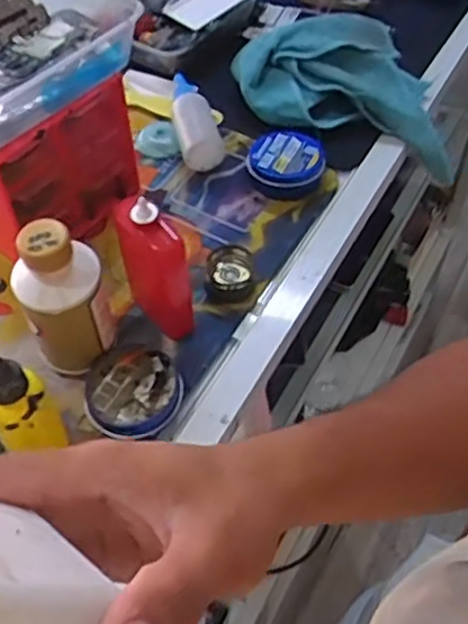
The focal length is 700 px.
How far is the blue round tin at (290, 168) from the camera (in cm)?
59.5
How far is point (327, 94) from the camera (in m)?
0.616
